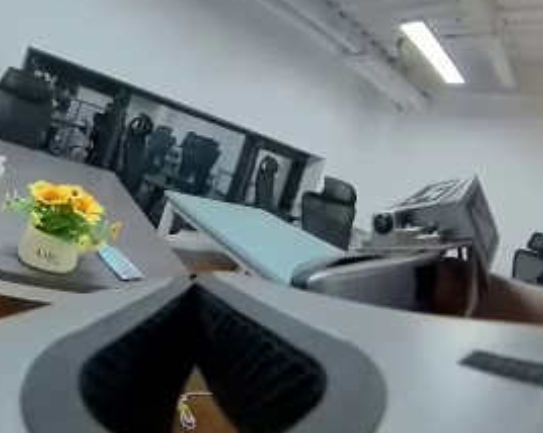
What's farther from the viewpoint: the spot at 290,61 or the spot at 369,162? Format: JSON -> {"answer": "spot at 369,162"}
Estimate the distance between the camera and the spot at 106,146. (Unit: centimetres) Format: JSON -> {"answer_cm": 239}
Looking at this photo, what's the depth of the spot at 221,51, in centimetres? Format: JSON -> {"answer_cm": 255}
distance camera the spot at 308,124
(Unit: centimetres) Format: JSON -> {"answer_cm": 359}
